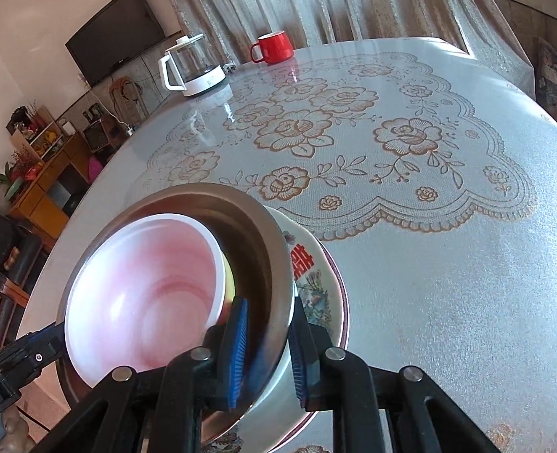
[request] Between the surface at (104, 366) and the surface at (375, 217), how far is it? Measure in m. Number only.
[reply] 0.235
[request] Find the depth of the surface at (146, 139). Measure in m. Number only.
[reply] 0.549
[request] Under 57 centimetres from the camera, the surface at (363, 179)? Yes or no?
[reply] Yes
